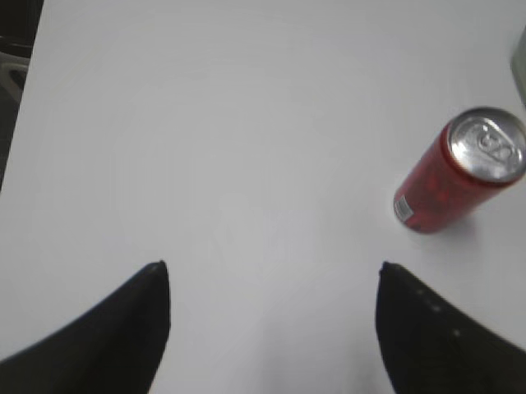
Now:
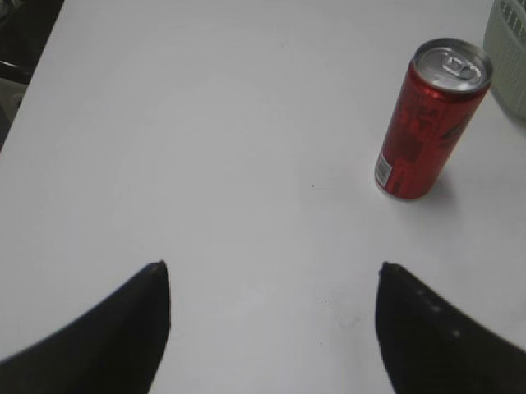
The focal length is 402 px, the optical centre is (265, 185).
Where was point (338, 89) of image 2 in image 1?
[355, 91]
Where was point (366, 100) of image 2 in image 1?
[387, 105]
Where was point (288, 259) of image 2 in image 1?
[302, 303]
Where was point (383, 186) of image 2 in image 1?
[402, 220]
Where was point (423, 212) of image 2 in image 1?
[442, 246]
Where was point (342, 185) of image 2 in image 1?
[357, 214]
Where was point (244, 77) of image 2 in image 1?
[251, 78]
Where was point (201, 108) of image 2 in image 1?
[206, 121]
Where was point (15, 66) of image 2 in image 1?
[1, 36]
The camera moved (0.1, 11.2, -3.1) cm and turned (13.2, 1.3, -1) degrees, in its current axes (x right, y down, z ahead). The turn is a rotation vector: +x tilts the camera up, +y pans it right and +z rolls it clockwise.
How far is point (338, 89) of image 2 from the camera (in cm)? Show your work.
In image 1: (355, 91)
Lens distortion: small
With the camera's turn undone = (355, 91) rotated by (-13.2, -1.3, 1) degrees = (344, 187)
Disparity in y = 187 − 89 = 98 px
Pixels from centre = 187 − 185 = 2 px
Depth = (focal length × move down − pixels from centre × move ahead) ÷ disparity = (402 × 11.2 − 2 × (-3.1)) ÷ 98 = (4502.4 − (-6.2)) ÷ 98 = 4508.6 ÷ 98 = 46.0 cm
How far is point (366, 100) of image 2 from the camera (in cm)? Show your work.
In image 1: (387, 105)
Lens distortion: small
With the camera's turn undone = (387, 105) rotated by (-13.2, -1.3, 1) degrees = (376, 201)
Disparity in y = 201 − 100 = 101 px
Pixels from centre = 201 − 185 = 16 px
Depth = (focal length × move down − pixels from centre × move ahead) ÷ disparity = (402 × 11.2 − 16 × (-3.1)) ÷ 101 = (4502.4 − (-49.6)) ÷ 101 = 4552 ÷ 101 = 45.1 cm
